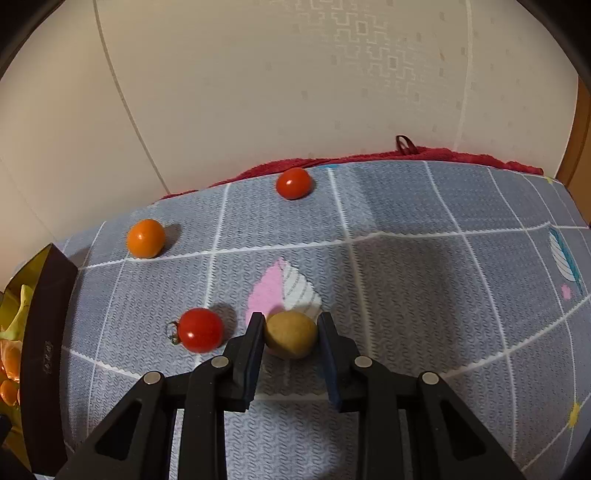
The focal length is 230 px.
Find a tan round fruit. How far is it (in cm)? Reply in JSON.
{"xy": [290, 334], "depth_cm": 10.5}
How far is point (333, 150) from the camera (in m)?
0.24
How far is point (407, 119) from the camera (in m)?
0.20
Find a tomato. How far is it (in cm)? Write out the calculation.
Position in the image: (294, 184)
Opposite edges: (278, 192), (310, 176)
Size in pixels = sqrt((310 - 278)^2 + (192 - 176)^2) = 36 px
Real size: about 3.2 cm
Depth = focal length * real size / size in pixels = 230 * 3.2 / 36 = 20.4 cm
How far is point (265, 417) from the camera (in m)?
0.10
